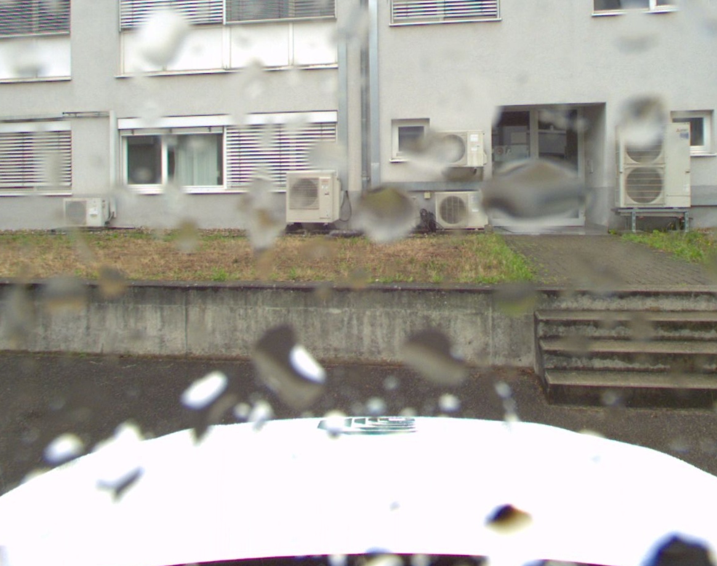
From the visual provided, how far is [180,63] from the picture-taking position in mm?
10902

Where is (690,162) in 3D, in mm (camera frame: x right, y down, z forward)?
(5516, -1986, 9715)

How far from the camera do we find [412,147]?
10522 millimetres

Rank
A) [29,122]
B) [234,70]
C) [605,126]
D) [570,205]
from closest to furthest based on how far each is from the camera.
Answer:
[605,126] → [234,70] → [29,122] → [570,205]

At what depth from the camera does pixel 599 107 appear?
33.2ft

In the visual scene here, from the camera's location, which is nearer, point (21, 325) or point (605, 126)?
point (21, 325)

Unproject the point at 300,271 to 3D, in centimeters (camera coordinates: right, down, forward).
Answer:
(-58, -13, 600)

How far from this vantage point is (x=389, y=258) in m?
6.96

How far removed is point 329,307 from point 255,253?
2501 mm

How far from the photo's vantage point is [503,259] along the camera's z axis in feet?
21.1

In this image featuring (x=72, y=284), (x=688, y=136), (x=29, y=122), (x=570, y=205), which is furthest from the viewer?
(x=570, y=205)

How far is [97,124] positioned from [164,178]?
2.36 meters

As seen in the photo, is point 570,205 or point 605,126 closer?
point 605,126

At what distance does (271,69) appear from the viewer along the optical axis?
10.6 meters

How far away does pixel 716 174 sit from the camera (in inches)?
381

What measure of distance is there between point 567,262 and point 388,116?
5032mm

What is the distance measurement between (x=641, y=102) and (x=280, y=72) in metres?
6.28

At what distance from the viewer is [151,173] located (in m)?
13.3

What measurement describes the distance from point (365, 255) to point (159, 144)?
8.52m

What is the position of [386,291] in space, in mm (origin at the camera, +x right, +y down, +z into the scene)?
(247, 54, 5237)

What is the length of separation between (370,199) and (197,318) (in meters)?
5.50

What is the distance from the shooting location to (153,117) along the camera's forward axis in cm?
1096
